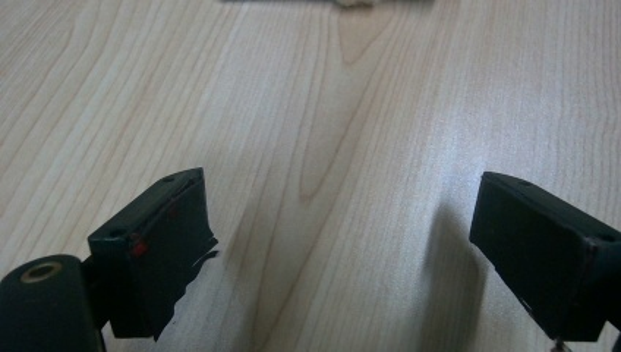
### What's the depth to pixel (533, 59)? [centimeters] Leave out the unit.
12.5

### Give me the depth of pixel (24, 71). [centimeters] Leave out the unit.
14.2

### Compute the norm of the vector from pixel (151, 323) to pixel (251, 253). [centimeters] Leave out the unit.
4.3

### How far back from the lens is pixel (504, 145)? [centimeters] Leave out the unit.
11.4

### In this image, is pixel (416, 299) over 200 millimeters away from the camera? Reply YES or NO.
NO.

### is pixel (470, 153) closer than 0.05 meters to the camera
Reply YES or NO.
NO.

